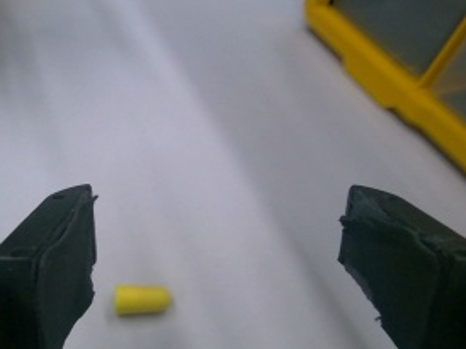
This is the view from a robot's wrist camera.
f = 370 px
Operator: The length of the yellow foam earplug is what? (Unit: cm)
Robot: ~2.4 cm.
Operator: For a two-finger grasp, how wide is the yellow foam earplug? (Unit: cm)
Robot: ~1.2 cm.
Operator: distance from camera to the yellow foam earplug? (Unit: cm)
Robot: ~15.5 cm.
